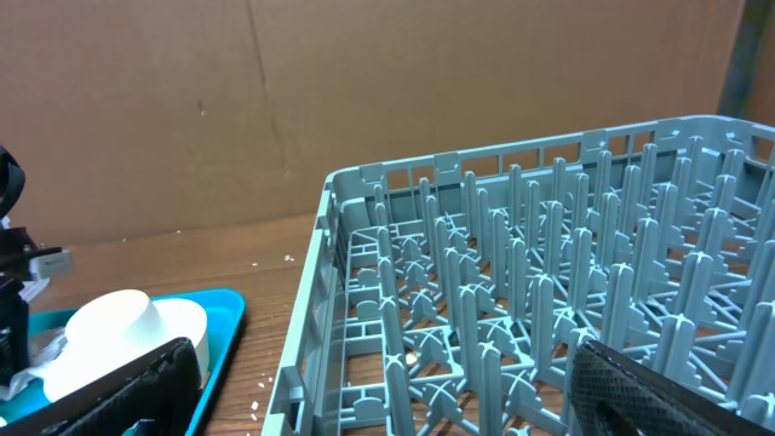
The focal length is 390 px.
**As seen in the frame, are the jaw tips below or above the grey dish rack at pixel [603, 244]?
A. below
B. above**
A

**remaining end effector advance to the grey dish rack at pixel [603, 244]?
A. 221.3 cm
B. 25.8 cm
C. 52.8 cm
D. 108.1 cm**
B

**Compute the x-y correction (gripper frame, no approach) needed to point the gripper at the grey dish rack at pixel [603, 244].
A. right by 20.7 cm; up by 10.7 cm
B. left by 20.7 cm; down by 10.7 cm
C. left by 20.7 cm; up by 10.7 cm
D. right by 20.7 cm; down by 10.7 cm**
D

